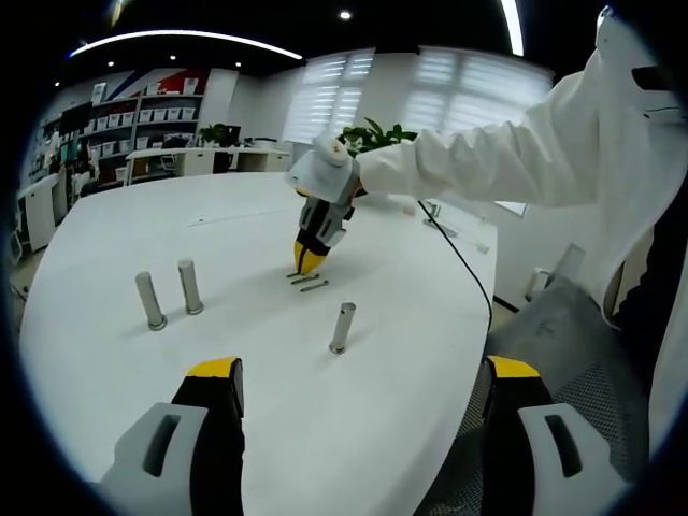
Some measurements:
In this image, the depth of the spot at pixel (392,401) is roughly 0.194 meters.
In the comparison between the spot at pixel (428,96) and the spot at pixel (482,305), the closer to the camera is the spot at pixel (482,305).
The spot at pixel (431,328) lies at roughly 0.313 meters from the camera.
Checking the spot at pixel (391,82) against the spot at pixel (264,331), the farther from the camera turns out to be the spot at pixel (391,82).
The spot at pixel (413,77) has a depth from the camera of 2.065 meters.
The Euclidean distance from the spot at pixel (264,331) to the spot at pixel (431,328) measures 0.228 meters.
